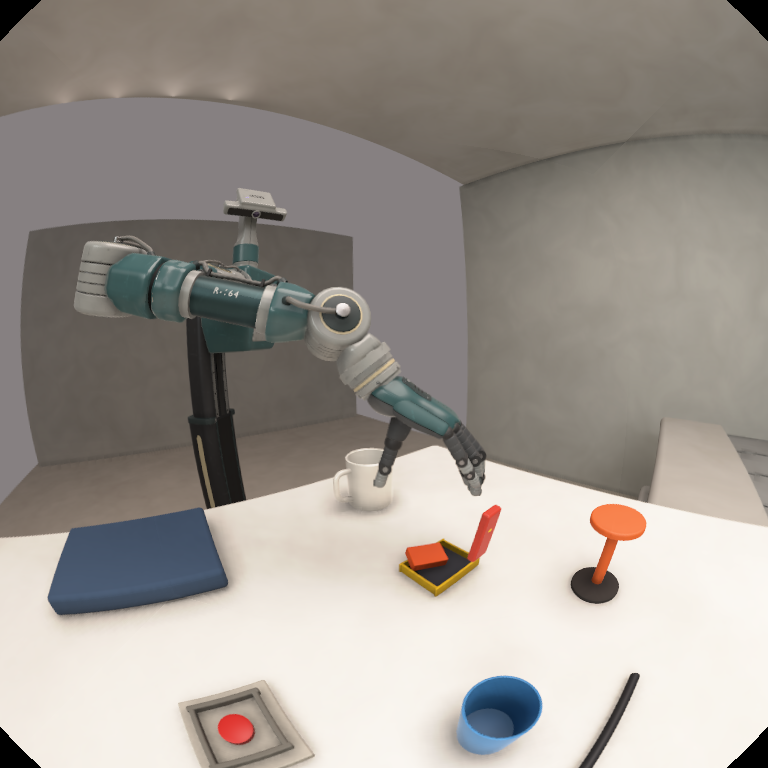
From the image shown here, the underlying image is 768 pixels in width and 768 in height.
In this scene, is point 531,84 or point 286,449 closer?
point 531,84

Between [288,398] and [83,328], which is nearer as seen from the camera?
[83,328]

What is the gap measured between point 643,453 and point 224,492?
2.50m

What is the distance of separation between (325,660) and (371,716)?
0.272 ft

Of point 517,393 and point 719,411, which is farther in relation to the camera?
point 517,393

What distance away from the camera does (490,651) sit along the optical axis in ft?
0.74

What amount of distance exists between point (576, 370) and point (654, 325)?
0.71 meters

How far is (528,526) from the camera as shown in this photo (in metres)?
0.46

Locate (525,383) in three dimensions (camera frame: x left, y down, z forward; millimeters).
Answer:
(-1188, -4, 2420)

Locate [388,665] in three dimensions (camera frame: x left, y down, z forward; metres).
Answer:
(-0.005, 0.284, 0.222)

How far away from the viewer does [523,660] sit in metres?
0.20

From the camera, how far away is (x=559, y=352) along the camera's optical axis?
214.8 centimetres

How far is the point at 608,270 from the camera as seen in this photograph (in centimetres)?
172.8

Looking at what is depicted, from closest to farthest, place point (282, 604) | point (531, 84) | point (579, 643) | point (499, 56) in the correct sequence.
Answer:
point (579, 643) → point (282, 604) → point (499, 56) → point (531, 84)

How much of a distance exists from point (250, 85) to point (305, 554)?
86.92 inches

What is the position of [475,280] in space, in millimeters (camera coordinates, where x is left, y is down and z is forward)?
(-850, -961, 2688)

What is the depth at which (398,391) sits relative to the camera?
0.33 m

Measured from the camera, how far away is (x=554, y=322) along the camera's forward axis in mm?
2149

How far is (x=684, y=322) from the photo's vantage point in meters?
1.33

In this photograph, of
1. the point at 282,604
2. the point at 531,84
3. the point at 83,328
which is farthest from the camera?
the point at 83,328

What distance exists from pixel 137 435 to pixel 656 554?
4.05 meters

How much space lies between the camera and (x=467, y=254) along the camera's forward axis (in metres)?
2.71

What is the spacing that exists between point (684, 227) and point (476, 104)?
5.320ft
